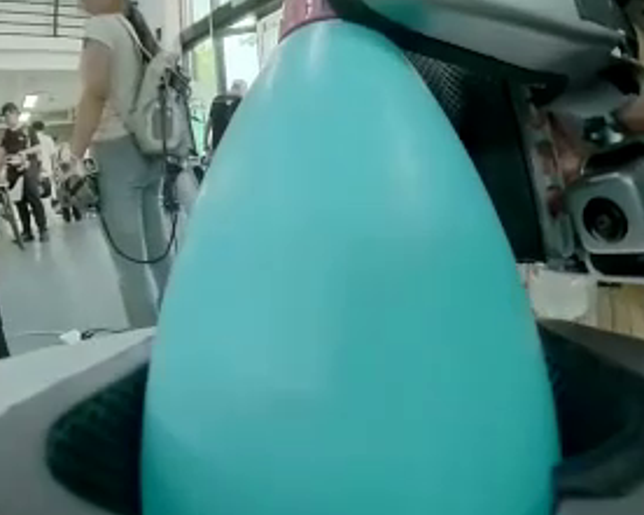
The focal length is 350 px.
Compute the depth of the spot at 180,24 in camera coordinates. (in centimeters)
Answer:
Around 409.1 centimetres.
What's the camera depth reading for the spot at 638,196? (in centimeters)
Answer:
Around 9.1 centimetres.
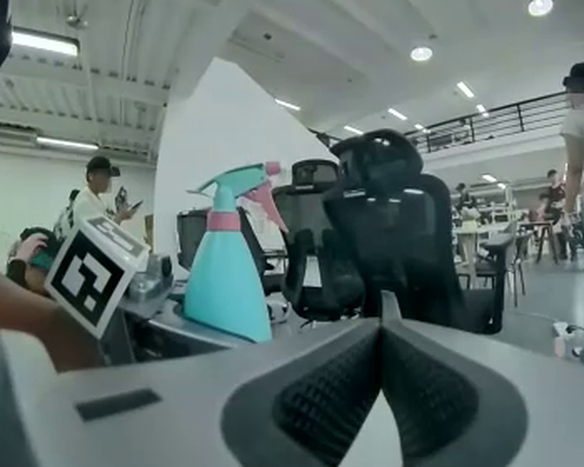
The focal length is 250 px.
Compute the depth of the bottle at 224,272 in camera coordinates. (in centimeters)
Answer:
Around 23.4 centimetres.
What's the camera depth reading for the spot at 317,179? (in centimeters)
Answer:
Around 128.8 centimetres.
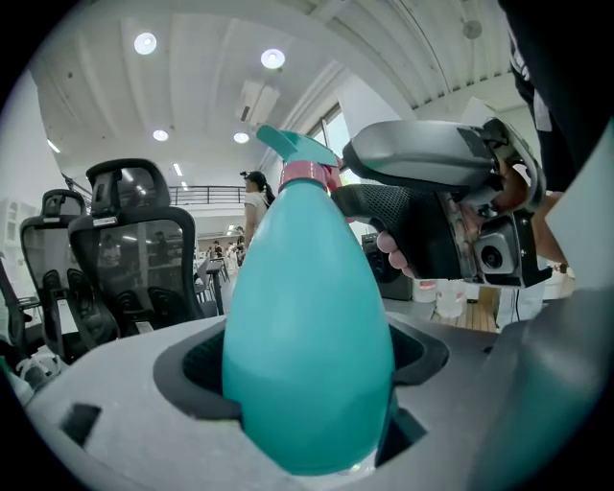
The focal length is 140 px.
Compute the depth of the spot at 437,297 in camera coordinates. (in centimeters)
Answer:
Around 119.9 centimetres.
What's the camera depth reading for the spot at 401,304? (in centimeters)
Answer:
Around 150.9 centimetres.
